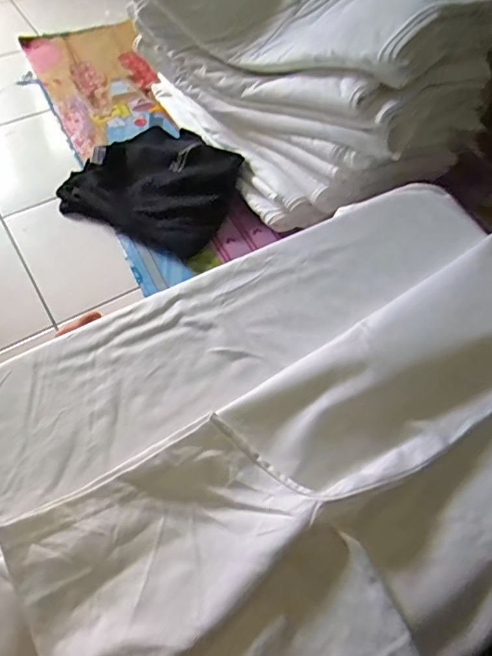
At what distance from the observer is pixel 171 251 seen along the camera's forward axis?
91.8 cm

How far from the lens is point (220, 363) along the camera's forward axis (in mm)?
475

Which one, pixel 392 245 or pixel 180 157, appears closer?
pixel 392 245

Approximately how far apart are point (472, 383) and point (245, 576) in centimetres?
27.1

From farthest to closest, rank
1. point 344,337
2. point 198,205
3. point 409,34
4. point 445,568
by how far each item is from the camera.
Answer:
1. point 198,205
2. point 409,34
3. point 344,337
4. point 445,568

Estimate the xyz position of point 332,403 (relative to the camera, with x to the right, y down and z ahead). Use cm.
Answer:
(7.7, 6.7, 42.7)

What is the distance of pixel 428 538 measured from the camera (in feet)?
1.298

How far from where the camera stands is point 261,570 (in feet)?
1.159

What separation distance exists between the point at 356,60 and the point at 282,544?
2.196 feet

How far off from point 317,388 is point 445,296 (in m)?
0.174

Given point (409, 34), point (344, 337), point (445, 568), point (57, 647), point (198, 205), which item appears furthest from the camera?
point (198, 205)

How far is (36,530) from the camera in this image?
36.4 cm

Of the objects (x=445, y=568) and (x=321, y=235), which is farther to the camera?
(x=321, y=235)

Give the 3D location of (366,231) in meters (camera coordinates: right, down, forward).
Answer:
(0.145, -0.116, 0.579)

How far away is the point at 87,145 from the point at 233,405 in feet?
2.841

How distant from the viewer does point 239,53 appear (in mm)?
856

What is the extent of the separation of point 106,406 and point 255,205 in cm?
58.7

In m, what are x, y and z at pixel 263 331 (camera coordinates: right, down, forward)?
(0.019, 0.004, 0.498)

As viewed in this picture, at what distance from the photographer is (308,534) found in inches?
14.44

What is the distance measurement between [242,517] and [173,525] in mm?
55

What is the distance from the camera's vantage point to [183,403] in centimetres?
45.2

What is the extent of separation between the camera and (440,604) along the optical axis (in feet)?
1.191

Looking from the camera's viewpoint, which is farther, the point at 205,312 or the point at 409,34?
the point at 409,34
